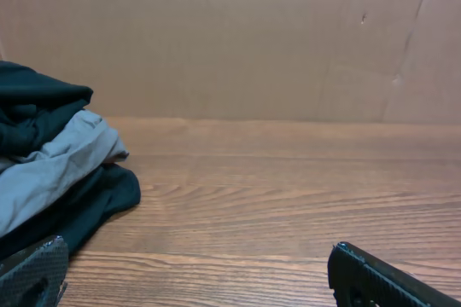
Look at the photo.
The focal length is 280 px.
Relative to the camera, the black fabric near (1, 107) sits at a depth of 10.0 inches.
Relative to the jaws, the side-to-side position of the black fabric near (1, 107) is 7.2 inches to the left.
